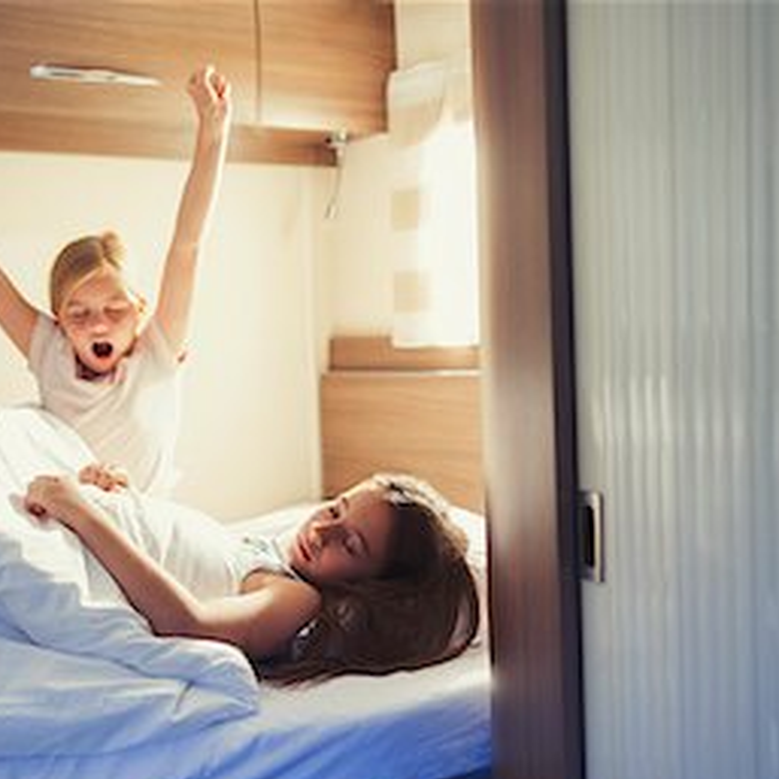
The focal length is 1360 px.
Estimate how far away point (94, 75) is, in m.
2.546
